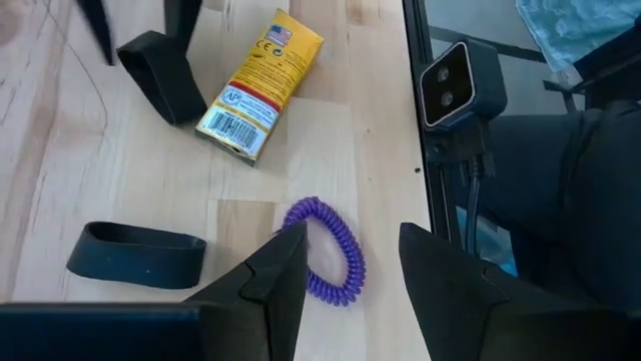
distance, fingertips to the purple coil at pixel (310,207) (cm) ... 7.5
